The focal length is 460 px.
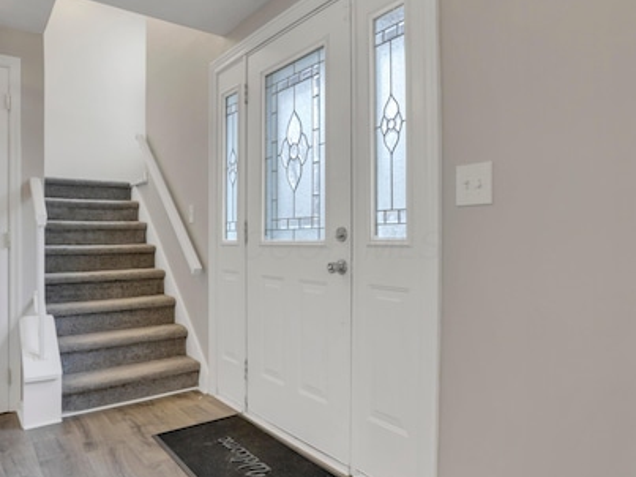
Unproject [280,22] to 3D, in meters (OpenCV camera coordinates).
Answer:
(-0.19, -1.10, 2.37)

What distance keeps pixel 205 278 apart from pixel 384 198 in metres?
1.68

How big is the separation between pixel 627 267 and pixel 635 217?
0.42 ft

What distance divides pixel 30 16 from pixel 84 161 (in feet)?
7.27

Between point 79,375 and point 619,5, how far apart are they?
10.3ft

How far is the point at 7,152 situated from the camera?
9.09 feet

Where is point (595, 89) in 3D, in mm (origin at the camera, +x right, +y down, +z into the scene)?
(739, -395, 1191)

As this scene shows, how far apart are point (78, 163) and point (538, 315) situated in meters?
4.61

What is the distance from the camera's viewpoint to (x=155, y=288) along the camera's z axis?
11.8 feet

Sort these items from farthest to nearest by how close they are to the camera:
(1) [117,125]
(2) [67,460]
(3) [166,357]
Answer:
(1) [117,125] → (3) [166,357] → (2) [67,460]

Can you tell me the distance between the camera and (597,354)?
1.18 meters

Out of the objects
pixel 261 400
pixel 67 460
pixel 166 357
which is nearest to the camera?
pixel 67 460

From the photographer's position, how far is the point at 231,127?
2.88 metres

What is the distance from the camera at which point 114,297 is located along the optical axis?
11.3 feet

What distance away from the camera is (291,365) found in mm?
2324

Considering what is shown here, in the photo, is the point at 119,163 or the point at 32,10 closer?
the point at 32,10

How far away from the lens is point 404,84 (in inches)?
67.5

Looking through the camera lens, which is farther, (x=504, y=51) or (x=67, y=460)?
(x=67, y=460)

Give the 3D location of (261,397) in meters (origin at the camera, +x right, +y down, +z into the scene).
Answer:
(-0.31, 0.88, 2.55)

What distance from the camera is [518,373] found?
4.46 ft

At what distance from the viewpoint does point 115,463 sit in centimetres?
212

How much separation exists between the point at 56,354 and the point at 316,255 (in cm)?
165

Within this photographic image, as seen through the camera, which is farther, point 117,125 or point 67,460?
point 117,125
